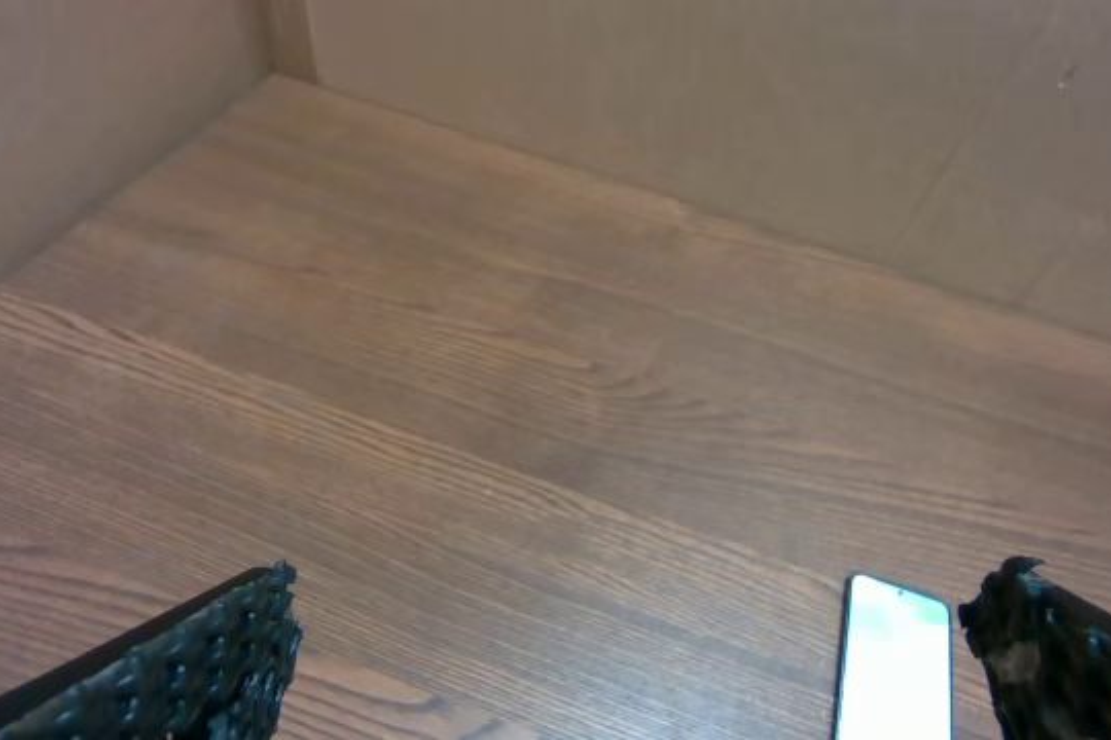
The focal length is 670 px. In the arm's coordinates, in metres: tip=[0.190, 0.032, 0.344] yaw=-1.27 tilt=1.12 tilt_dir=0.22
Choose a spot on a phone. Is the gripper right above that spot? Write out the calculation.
Phone: at (893, 687)
Spot straight below the gripper: below the image
Error right in the image ~ 0.257 m
Error up in the image ~ 0.076 m
Image right, in the arm's axes = (cos(yaw), sin(yaw)) = (cos(-1.27), sin(-1.27)) = (0.296, -0.955)
Image up, in the arm's axes = (-sin(yaw), cos(yaw)) = (0.955, 0.296)
Move = error right * image right + error up * image up = 0.257 * (0.296, -0.955) + 0.076 * (0.955, 0.296) = (0.149, -0.223) m
Target = tip + move = (0.190, 0.032) + (0.149, -0.223) = (0.339, -0.191) m
Distance to move = sqrt(0.149**2 + (-0.223)**2) = 0.268 m
Lined up (within 0.02 m)? 0.268 >= 0.02, so no
